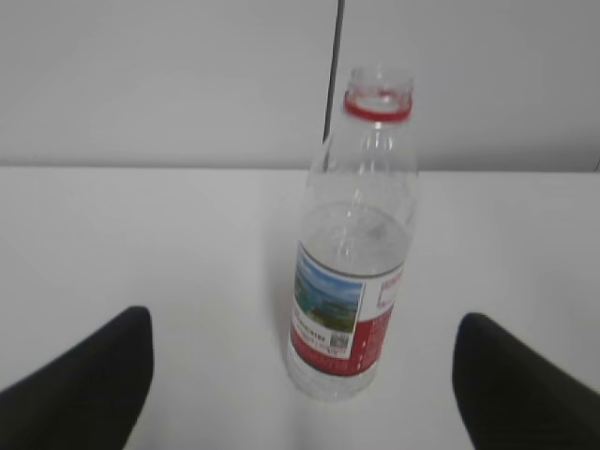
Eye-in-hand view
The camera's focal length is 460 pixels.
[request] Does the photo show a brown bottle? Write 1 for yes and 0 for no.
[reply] 0
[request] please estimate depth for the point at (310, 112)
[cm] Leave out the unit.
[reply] 55.7
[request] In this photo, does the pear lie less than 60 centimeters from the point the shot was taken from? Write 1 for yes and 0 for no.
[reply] not visible
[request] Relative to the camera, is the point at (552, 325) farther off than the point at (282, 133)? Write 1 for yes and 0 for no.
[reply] 0
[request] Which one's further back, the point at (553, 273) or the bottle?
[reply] point at (553, 273)
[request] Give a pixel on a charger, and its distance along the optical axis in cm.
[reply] not in the image
